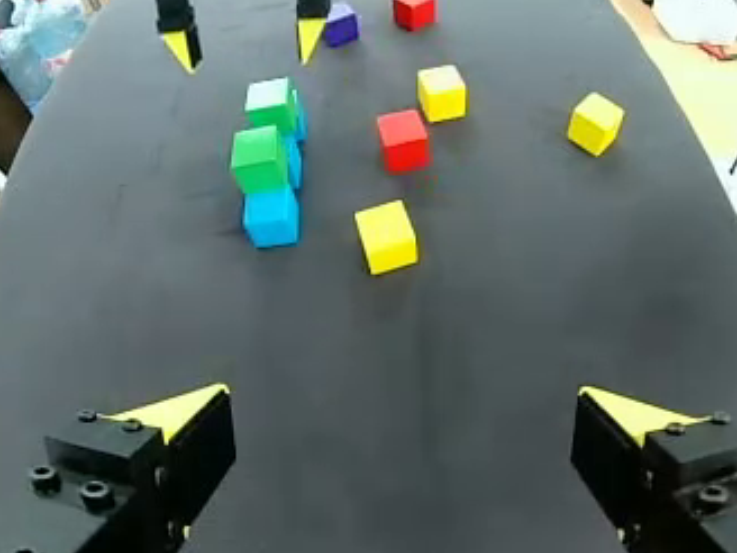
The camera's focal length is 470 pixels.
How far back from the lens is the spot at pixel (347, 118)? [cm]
~37.1 centimetres
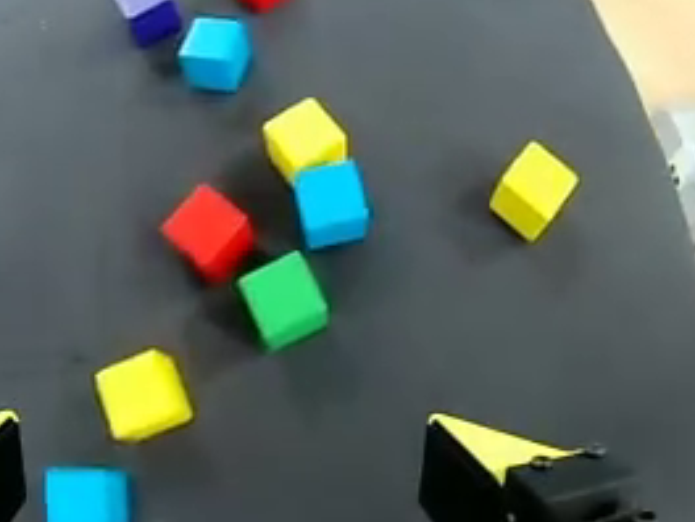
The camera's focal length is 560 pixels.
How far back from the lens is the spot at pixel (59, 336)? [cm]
~26.5 centimetres
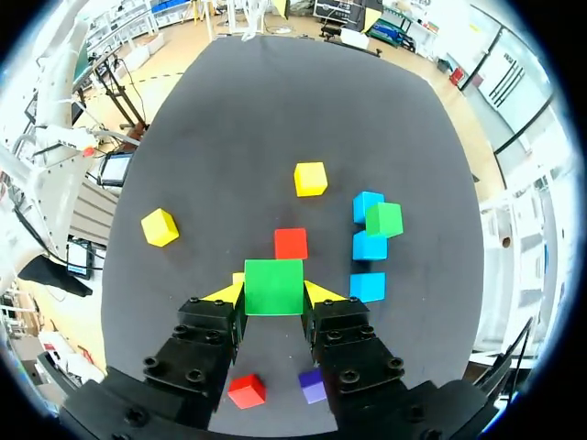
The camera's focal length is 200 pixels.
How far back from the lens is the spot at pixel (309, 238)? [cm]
~21.5 centimetres
